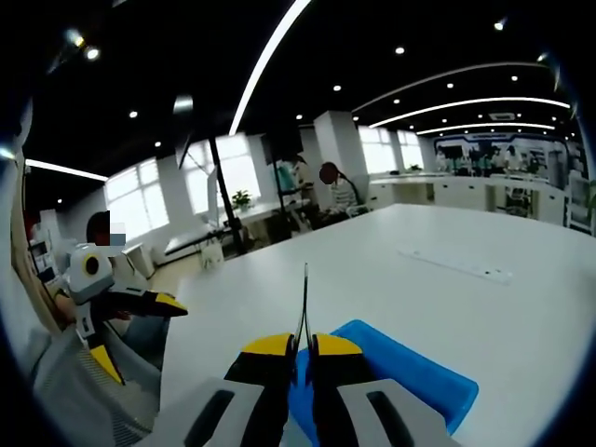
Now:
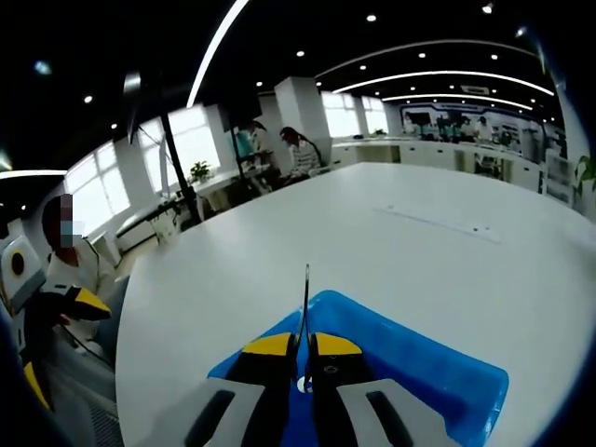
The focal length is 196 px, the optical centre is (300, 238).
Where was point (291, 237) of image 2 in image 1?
[330, 276]
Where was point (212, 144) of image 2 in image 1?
[254, 174]
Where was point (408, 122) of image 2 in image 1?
[441, 157]
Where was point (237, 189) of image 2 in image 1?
[276, 221]
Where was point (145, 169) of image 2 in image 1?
[186, 189]
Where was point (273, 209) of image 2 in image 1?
[314, 249]
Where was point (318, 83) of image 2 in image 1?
[355, 117]
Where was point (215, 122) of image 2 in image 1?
[257, 153]
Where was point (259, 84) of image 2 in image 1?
[299, 117]
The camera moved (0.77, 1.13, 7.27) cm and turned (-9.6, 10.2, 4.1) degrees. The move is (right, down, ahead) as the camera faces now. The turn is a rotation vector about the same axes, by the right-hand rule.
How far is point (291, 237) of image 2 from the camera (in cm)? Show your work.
Match in image 1: (330, 276)
Lens distortion: small
Corrected for the turn = (330, 276) rotated by (9.6, -10.2, -4.1) degrees = (296, 241)
Parallax in x = 296 − 291 = 5 px, too small to triangulate
Estimated depth ≈ 37.8 cm
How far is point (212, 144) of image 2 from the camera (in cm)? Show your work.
Match in image 1: (254, 174)
Lens distortion: too large to triangulate
Estimated depth ≈ 363.8 cm
